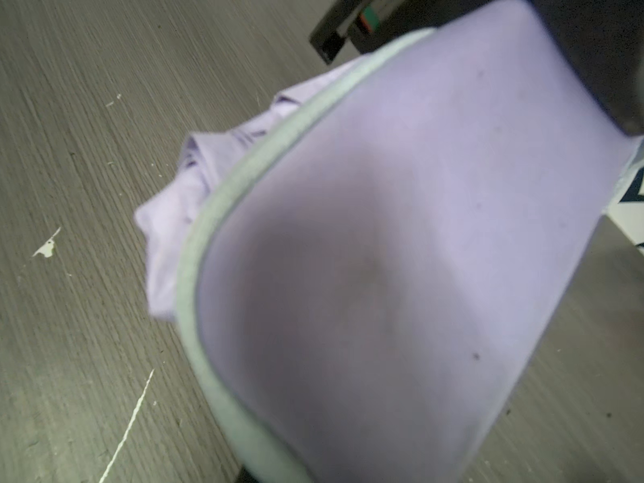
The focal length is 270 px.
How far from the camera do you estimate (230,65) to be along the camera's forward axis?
10.19 inches

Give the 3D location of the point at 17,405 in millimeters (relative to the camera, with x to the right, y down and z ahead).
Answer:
(-147, 74, 115)

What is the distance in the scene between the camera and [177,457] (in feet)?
0.43

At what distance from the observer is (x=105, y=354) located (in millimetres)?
136

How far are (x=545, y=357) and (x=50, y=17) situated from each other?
49.9cm

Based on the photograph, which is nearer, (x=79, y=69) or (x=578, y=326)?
(x=79, y=69)

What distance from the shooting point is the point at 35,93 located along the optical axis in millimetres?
178

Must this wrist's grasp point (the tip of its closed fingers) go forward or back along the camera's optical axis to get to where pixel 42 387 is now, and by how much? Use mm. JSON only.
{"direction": "forward", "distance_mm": 27}

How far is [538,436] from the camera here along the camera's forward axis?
215 millimetres

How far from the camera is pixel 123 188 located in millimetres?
174

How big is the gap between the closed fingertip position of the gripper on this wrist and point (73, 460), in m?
0.12

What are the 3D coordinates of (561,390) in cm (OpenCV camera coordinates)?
(19.4, 11.3, 24.1)

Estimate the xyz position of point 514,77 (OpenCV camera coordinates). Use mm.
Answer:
(47, -38, 72)

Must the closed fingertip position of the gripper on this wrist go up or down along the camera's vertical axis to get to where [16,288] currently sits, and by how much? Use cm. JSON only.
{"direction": "up", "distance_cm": 2.7}

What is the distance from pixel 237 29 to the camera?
0.28m

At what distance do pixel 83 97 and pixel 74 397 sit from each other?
0.20 metres

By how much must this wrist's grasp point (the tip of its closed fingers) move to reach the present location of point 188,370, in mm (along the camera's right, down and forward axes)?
(-68, 17, 54)

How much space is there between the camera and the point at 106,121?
18.9cm

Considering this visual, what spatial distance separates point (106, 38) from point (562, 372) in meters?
0.47

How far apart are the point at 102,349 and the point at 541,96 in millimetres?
206

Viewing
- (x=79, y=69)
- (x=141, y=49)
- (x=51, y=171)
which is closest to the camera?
(x=51, y=171)

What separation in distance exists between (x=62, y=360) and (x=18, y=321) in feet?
0.10

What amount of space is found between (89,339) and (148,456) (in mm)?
65

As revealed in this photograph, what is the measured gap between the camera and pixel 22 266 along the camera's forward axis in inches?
5.38

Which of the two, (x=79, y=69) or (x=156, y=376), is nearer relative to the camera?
(x=156, y=376)

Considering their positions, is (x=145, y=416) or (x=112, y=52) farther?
(x=112, y=52)

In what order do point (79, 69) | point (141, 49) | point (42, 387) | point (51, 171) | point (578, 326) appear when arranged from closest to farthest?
point (42, 387) < point (51, 171) < point (79, 69) < point (141, 49) < point (578, 326)
